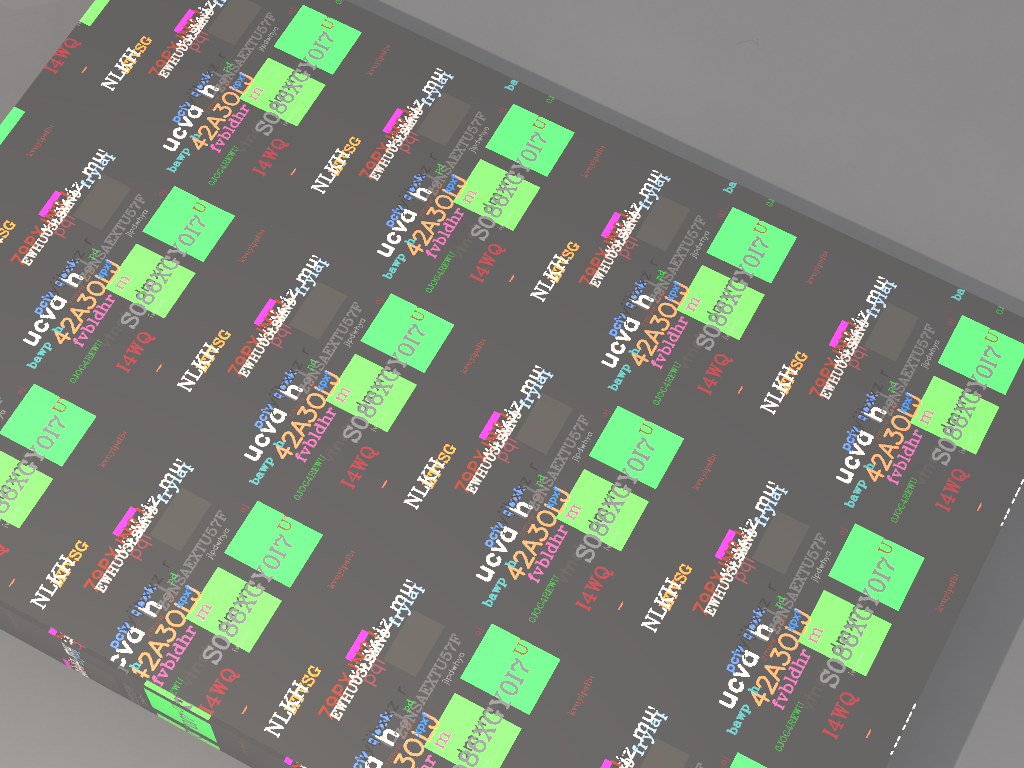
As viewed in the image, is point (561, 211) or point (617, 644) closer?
point (617, 644)

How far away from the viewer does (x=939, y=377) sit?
49.1cm

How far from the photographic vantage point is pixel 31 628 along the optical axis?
1.541 feet

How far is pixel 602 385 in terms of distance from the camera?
48.9cm

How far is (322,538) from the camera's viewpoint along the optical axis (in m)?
0.47

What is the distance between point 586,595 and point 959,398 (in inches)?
3.79

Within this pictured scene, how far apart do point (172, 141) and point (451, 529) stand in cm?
11.8

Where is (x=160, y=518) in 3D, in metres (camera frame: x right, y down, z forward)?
(-0.076, 0.029, 0.474)

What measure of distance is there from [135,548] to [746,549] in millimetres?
132

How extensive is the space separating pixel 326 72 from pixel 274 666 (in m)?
0.15

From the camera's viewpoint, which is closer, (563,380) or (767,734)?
(767,734)

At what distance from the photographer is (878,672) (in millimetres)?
462

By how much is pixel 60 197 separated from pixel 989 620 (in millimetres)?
234

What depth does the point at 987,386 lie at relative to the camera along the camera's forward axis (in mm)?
491

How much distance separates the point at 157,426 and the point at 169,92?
0.09 m

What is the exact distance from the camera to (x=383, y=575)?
469 millimetres

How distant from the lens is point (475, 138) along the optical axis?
1.694 ft

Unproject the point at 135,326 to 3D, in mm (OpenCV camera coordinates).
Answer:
(-85, -13, 494)

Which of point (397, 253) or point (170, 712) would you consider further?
point (397, 253)

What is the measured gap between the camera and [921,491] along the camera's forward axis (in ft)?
1.57

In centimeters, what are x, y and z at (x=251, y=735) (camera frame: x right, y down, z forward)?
(-5.4, 7.3, 45.4)
